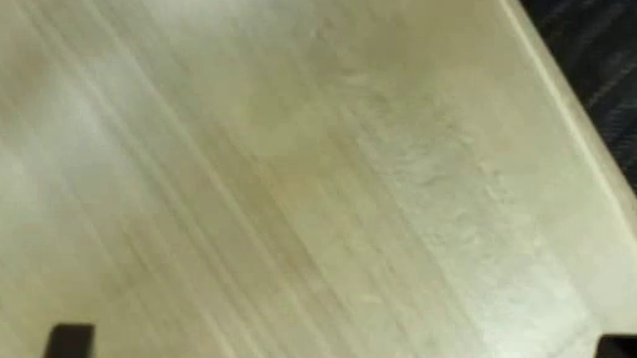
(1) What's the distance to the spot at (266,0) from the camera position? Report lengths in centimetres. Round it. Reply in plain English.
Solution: From the lens, the spot at (266,0) is about 23 centimetres away.
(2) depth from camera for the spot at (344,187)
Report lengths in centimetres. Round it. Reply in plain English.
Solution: Seen from the camera, the spot at (344,187) lies at a depth of 24 centimetres.
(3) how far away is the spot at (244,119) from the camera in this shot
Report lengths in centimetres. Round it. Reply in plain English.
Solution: The distance from the camera to the spot at (244,119) comes out to 24 centimetres.
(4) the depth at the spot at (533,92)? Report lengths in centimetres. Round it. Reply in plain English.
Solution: The distance between the lens and the spot at (533,92) is 24 centimetres.
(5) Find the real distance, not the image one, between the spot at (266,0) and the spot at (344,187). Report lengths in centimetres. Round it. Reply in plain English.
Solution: The direct distance between the spot at (266,0) and the spot at (344,187) works out to 5 centimetres.
